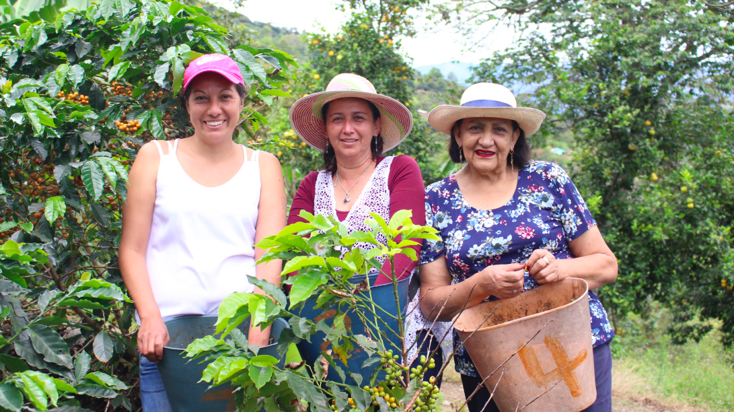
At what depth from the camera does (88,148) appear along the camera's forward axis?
73.6 inches

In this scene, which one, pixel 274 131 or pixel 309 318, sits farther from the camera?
pixel 274 131

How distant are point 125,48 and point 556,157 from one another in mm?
9423

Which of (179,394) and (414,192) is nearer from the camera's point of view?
(179,394)

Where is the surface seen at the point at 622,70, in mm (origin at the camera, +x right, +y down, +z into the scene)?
(2712, -1438, 5469)

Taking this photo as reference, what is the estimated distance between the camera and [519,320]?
1.46m

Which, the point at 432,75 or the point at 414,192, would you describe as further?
the point at 432,75

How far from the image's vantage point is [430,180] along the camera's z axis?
5.70 metres

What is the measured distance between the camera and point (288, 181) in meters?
4.60

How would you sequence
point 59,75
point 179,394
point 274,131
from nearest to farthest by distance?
point 179,394
point 59,75
point 274,131

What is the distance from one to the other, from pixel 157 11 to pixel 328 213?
1.01 m

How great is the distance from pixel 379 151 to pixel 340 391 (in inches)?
44.9

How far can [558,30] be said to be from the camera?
6383mm

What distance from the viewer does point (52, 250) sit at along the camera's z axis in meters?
1.80

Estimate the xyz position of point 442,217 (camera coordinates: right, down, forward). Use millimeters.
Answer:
(298, 47, 2039)

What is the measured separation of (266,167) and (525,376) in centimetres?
115

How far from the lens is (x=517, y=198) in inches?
77.7

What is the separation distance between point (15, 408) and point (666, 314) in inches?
361

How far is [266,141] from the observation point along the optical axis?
8.79ft

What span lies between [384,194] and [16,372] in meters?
1.26

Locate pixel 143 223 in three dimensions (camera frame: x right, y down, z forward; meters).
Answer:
(-0.76, 0.06, 1.75)

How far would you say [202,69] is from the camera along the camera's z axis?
1.77 meters

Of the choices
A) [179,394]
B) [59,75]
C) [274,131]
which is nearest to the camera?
[179,394]
